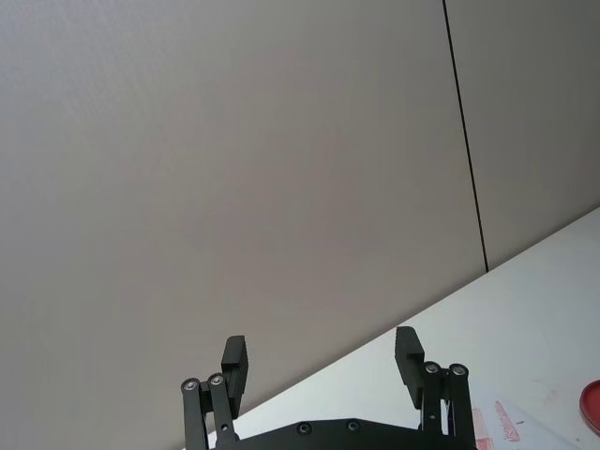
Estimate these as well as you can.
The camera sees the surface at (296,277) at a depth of 41.0 cm.
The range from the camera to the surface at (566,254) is 52.0 cm.
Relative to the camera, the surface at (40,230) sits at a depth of 30.5 cm.
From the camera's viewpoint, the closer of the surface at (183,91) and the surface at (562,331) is the surface at (183,91).
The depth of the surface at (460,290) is 50.4 cm.
